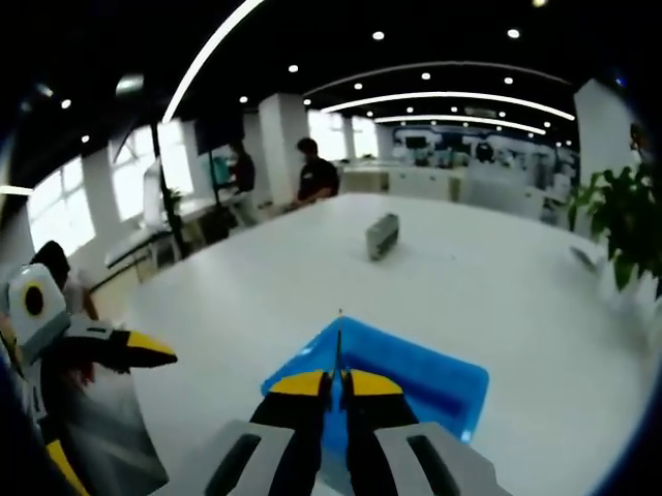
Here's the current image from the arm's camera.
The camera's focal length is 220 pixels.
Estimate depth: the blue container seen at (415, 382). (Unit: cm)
19.3 centimetres
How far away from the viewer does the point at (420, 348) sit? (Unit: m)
0.182 metres
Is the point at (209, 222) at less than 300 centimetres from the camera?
yes
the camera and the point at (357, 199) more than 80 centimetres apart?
yes
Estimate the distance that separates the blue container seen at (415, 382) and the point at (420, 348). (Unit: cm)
4.6 centimetres
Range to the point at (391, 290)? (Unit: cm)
35.8 centimetres
